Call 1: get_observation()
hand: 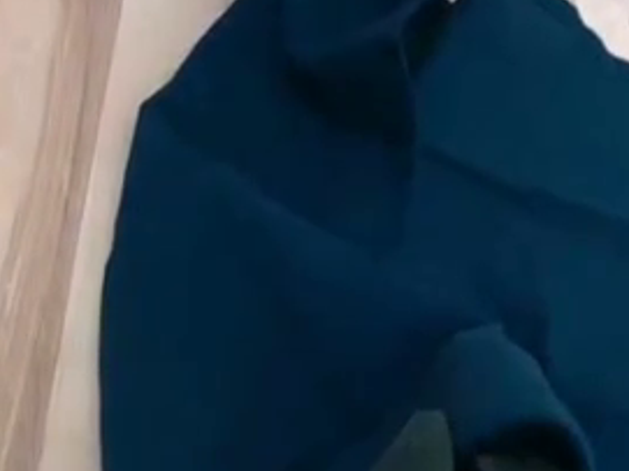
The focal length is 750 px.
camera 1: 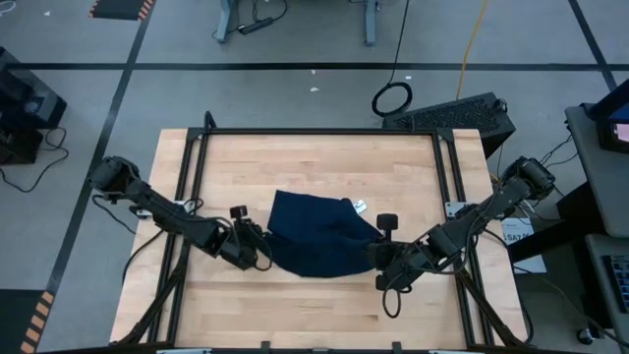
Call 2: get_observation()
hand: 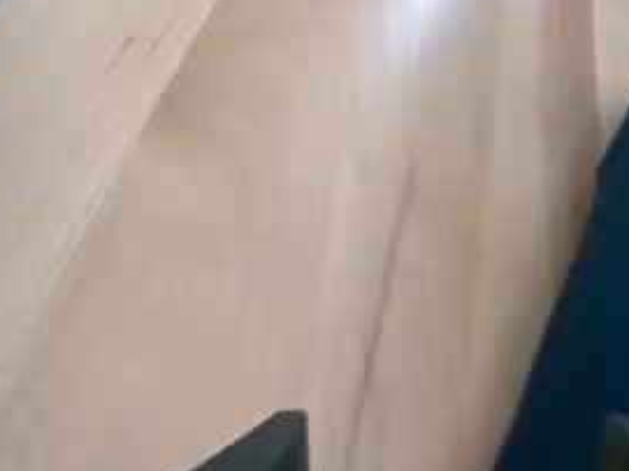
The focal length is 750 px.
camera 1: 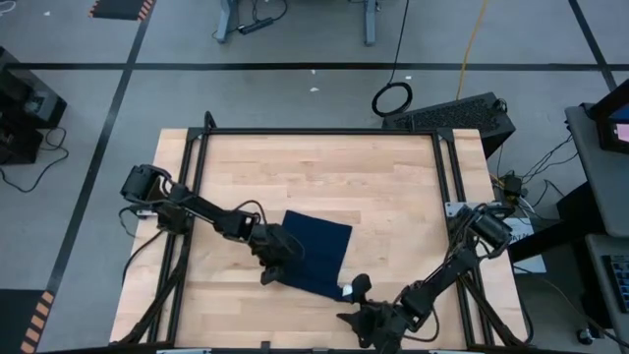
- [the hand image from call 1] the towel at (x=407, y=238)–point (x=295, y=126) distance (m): 0.067
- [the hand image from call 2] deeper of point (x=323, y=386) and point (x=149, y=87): point (x=149, y=87)
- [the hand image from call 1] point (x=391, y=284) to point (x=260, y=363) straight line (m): 0.060
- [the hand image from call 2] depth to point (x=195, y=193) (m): 0.183
